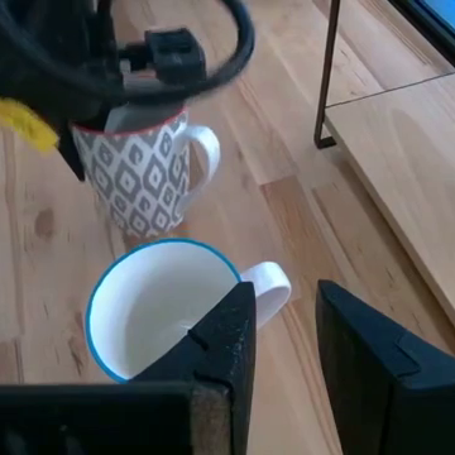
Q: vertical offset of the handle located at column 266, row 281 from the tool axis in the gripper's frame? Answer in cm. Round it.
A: Down: 6cm.
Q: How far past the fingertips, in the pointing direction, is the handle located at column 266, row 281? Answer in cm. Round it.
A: 11cm.
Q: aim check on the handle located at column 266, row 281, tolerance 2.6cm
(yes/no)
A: No.
